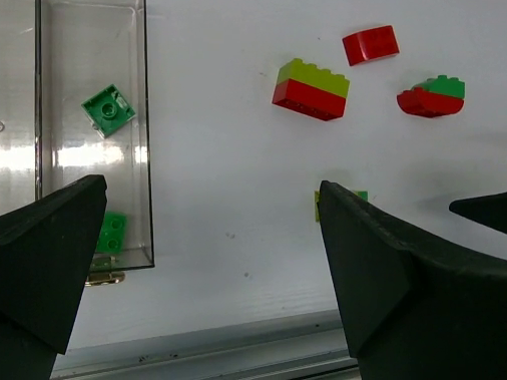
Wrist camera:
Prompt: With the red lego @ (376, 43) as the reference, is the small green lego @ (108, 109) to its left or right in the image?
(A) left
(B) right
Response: A

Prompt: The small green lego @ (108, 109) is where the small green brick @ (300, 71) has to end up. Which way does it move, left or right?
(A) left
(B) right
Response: A

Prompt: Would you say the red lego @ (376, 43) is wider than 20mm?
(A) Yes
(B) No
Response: A

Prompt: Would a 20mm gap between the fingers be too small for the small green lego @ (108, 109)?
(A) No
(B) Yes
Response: B

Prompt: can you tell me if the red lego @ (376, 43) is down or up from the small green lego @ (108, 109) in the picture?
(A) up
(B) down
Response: A

